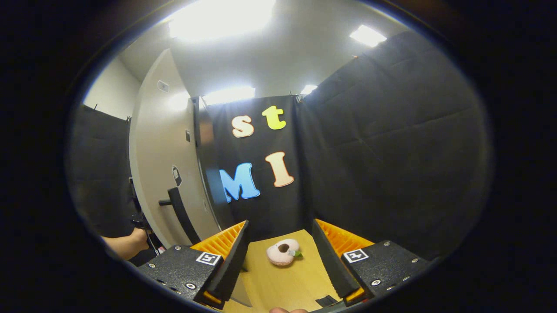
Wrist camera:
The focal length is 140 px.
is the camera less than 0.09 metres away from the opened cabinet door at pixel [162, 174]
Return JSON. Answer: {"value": false}
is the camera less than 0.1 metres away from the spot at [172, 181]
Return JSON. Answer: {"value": false}
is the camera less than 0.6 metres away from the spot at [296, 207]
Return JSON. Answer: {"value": false}
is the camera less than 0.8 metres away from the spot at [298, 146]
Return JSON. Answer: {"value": false}
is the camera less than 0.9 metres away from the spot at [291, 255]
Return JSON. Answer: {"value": true}
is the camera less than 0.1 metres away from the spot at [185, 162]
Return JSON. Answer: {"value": false}
